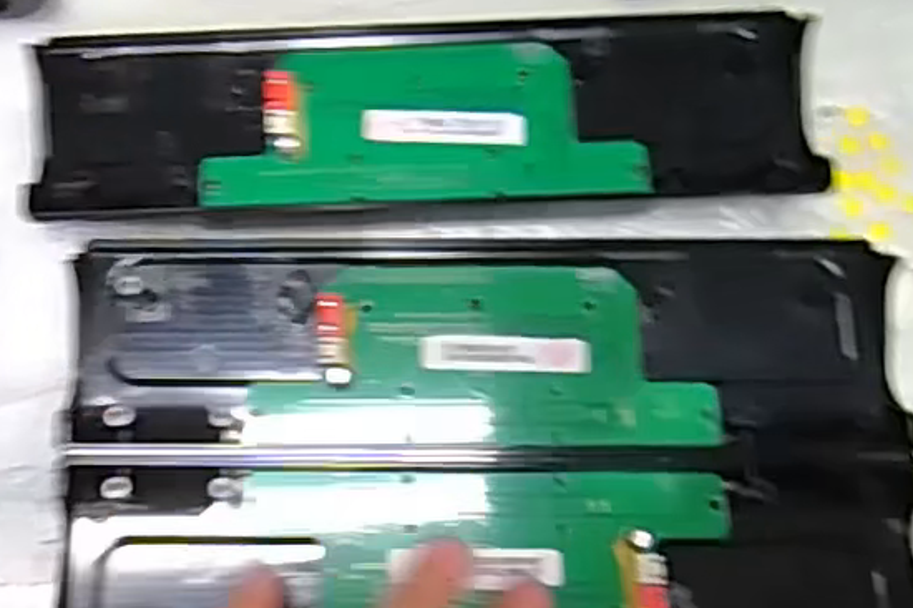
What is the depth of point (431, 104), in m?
0.318
